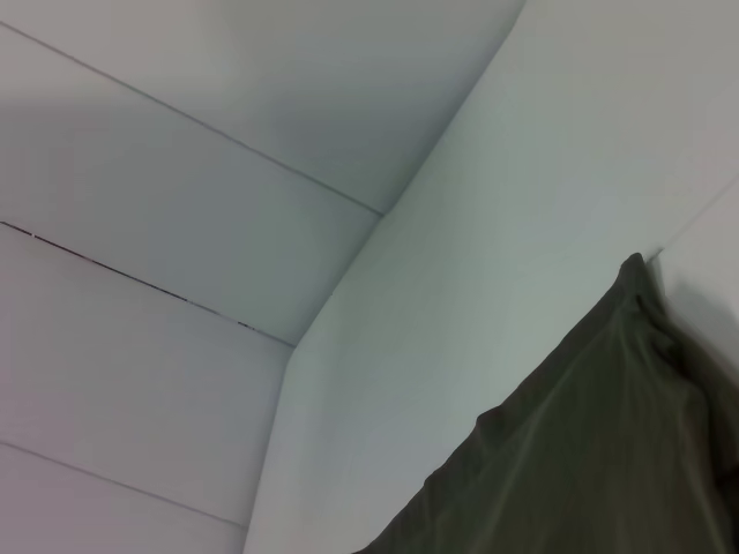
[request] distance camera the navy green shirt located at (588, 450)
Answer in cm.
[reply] Somewhere near 40.6 centimetres.
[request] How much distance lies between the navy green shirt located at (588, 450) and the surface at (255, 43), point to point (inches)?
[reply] Roughly 29.9 inches.
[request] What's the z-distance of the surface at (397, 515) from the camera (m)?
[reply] I'd say 0.602 metres.
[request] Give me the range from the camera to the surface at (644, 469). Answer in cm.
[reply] Roughly 35.7 centimetres from the viewpoint.
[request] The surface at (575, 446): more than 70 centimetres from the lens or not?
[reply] no
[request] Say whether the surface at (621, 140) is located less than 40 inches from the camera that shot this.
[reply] yes
